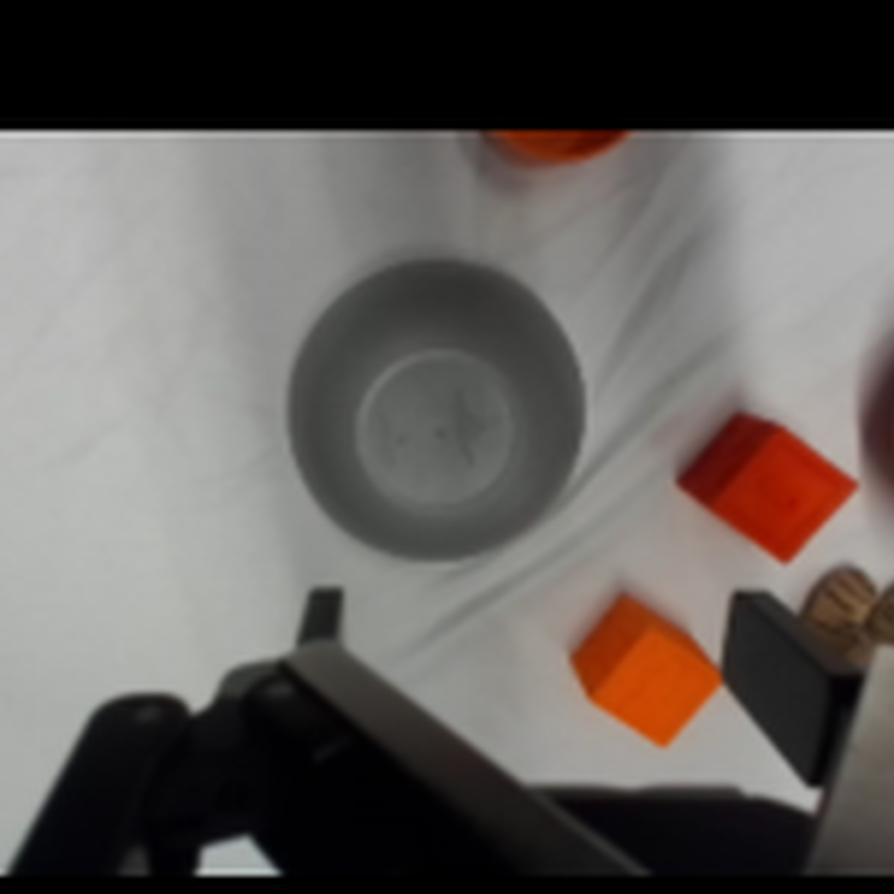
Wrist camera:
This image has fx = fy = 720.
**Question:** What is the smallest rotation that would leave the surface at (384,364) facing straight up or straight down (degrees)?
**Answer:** 23 deg

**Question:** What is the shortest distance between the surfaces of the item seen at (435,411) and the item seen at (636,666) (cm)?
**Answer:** 8.4 cm

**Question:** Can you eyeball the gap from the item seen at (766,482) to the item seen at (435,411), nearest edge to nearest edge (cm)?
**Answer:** 7.0 cm

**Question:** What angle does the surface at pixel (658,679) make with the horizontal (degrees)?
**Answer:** 3 deg

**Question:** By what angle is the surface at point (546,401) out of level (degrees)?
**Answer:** 33 deg

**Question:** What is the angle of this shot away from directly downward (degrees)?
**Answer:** 9 deg

